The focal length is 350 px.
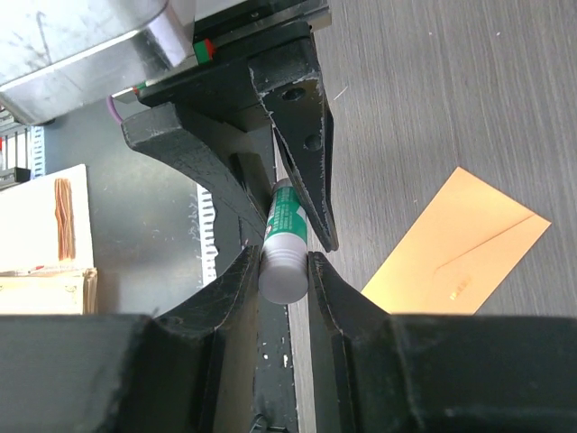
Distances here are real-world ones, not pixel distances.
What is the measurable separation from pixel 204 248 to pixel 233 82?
41.6cm

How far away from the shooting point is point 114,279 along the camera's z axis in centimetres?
57.3

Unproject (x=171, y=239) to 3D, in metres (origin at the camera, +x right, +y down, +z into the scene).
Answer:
(-0.180, 0.036, 0.537)

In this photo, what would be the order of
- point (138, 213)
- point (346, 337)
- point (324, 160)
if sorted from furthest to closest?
point (138, 213) > point (324, 160) > point (346, 337)

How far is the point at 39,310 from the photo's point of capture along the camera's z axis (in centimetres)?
58.8

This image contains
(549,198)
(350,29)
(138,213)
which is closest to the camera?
(549,198)

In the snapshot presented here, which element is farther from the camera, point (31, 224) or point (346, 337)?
point (31, 224)

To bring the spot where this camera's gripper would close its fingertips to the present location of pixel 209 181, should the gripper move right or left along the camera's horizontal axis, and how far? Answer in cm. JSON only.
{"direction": "left", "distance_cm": 3.2}

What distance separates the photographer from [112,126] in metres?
0.596

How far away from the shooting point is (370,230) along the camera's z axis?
0.433 meters

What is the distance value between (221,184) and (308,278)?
59 mm

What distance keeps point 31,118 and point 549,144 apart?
0.448 meters

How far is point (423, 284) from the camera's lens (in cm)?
40.5

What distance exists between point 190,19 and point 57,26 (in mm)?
25

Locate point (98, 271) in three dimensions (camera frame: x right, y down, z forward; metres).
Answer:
(-0.319, 0.092, 0.585)

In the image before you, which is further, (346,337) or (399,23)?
(399,23)

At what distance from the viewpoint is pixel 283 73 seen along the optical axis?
107 millimetres

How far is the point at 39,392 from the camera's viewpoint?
0.030 metres

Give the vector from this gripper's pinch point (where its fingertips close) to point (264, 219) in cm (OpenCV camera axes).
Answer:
(-1.0, -1.6, 2.6)

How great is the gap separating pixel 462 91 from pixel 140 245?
1.644 feet

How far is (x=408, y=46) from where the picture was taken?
0.430 m

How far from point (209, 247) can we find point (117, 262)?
178 mm

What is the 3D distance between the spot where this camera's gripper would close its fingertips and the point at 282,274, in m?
0.018

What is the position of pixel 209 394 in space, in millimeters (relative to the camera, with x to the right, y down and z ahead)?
(-14, 32, 62)

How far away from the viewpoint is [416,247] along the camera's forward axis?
411 millimetres

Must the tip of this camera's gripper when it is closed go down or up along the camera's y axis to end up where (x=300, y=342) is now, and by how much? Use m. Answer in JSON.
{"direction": "down", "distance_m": 0.145}

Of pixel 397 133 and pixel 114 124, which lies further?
pixel 114 124
